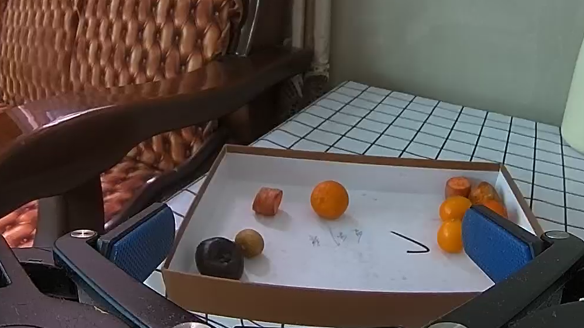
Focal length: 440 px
Q1. The dark fruit at (x=217, y=256) to the shallow cardboard tray at (x=344, y=272), how far?
A1. 0.115m

Q2. width of the large orange at (x=327, y=198)?
A2. 0.040m

